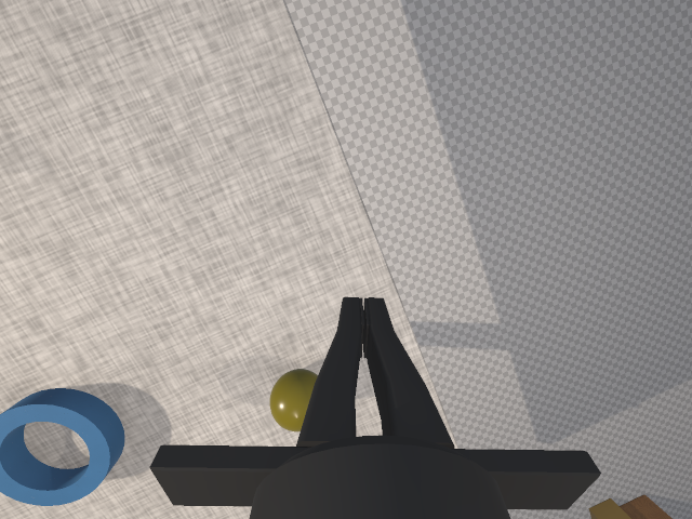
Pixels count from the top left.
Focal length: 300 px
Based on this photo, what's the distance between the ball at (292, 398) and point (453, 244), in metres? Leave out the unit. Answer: 1.067
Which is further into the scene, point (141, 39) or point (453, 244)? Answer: point (453, 244)
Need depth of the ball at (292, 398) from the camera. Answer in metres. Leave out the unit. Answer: 0.272
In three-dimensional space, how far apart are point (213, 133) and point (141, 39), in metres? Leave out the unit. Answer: 0.089
